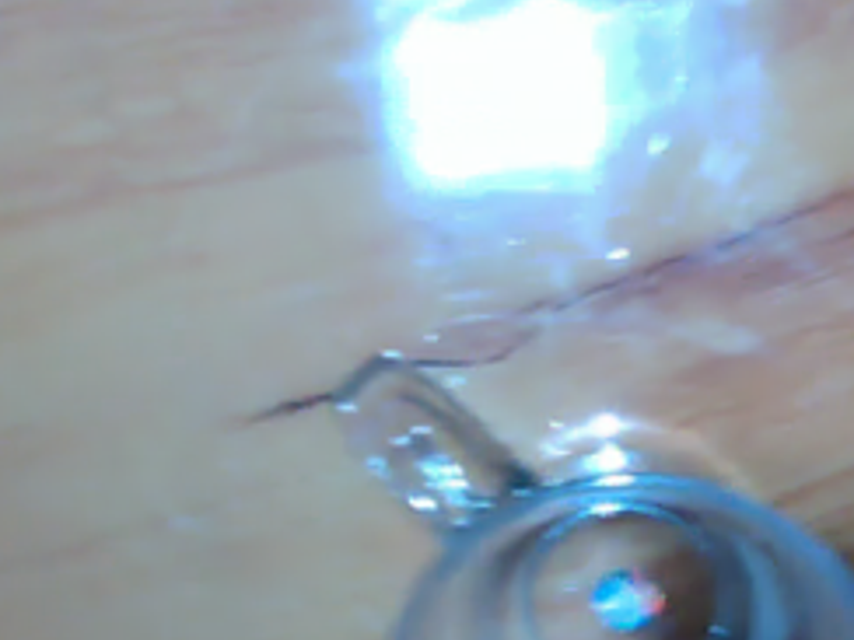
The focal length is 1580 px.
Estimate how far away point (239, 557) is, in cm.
41.0
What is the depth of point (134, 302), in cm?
40.1
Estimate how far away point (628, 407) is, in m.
0.395
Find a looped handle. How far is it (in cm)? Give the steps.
Location: (418, 435)
Edges: (350, 379), (490, 505)
Size in pixels = sqrt((490 - 350)^2 + (505 - 379)^2) = 188 px
Actual size ≈ 4.8 cm
Depth = focal length * actual size / size in pixels = 1580 * 4.8 / 188 = 40.3 cm
